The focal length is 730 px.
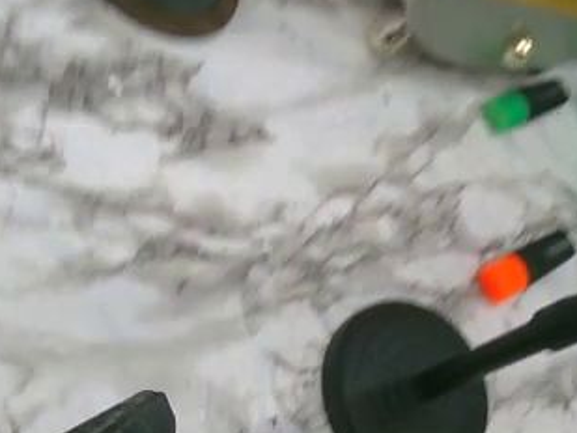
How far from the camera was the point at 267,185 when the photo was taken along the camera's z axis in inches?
17.21

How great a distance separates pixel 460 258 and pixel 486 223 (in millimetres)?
44

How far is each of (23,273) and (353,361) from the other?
0.550 feet

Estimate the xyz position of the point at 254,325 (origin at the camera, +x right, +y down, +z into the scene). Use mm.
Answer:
(-17, 59, 396)

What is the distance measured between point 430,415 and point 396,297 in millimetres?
80

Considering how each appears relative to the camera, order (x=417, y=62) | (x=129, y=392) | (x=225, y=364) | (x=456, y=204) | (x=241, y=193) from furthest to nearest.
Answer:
1. (x=417, y=62)
2. (x=456, y=204)
3. (x=241, y=193)
4. (x=225, y=364)
5. (x=129, y=392)

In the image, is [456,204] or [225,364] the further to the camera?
[456,204]

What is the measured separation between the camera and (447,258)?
48.2 cm

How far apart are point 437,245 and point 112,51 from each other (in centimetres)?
22.5

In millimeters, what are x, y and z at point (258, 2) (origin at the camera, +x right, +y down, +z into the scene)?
(-16, -133, 491)

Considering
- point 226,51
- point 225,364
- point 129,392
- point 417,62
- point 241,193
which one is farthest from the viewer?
point 417,62

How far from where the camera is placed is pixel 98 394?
0.344m

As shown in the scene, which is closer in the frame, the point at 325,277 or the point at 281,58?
the point at 325,277

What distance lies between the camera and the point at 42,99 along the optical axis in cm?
39.3

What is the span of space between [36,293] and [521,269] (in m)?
0.305

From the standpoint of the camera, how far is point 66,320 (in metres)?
0.353

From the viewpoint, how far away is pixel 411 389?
401 mm

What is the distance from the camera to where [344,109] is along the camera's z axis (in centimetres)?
49.1

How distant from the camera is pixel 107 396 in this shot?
34.6 cm

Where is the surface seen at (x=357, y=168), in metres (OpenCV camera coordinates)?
(0.045, -0.030, 0.476)

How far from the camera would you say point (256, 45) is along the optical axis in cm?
47.5

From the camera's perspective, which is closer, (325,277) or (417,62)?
(325,277)

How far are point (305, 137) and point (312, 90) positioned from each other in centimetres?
3.6
